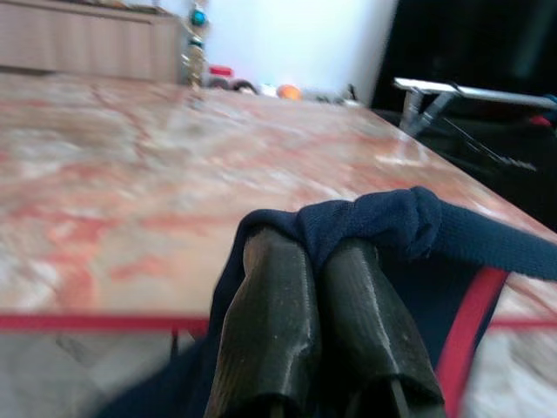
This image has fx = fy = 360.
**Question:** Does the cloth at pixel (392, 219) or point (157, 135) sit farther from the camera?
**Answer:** point (157, 135)

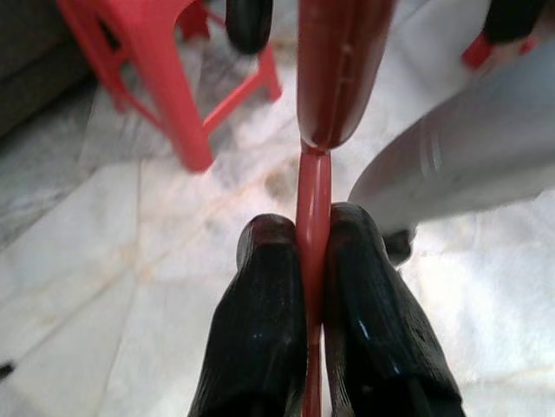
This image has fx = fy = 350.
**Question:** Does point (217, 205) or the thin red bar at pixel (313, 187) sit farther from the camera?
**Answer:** point (217, 205)

